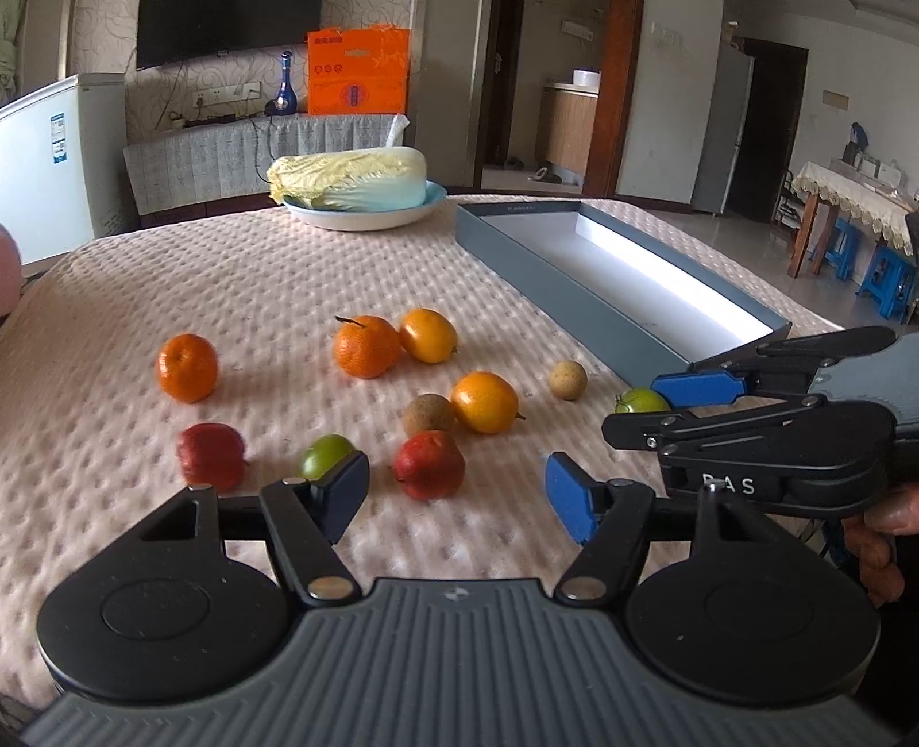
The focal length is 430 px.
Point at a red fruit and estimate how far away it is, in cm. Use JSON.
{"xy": [429, 465], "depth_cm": 17.4}
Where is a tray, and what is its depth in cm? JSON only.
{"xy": [633, 299], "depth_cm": 36.8}
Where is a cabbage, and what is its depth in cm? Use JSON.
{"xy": [374, 180], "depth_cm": 45.4}
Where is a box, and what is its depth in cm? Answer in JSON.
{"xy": [355, 68], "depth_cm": 137.4}
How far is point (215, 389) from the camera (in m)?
0.23
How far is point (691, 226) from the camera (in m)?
2.59
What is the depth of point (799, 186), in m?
1.77
